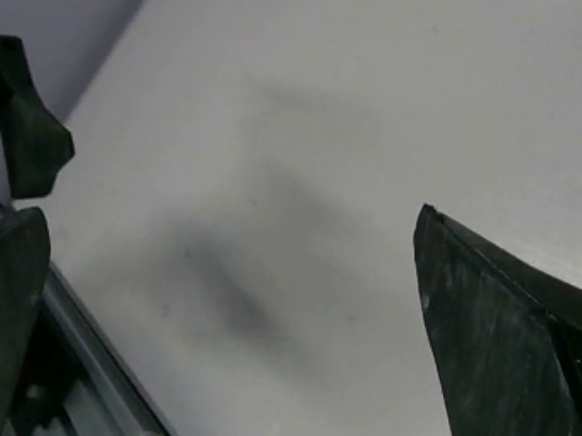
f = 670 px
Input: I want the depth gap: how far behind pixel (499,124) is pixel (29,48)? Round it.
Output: around 0.43 m
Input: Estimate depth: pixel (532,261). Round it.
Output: around 0.29 m
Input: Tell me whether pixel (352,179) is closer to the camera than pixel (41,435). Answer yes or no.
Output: yes
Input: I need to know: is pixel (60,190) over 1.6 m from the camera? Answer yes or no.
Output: no
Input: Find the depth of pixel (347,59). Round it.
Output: around 0.44 m
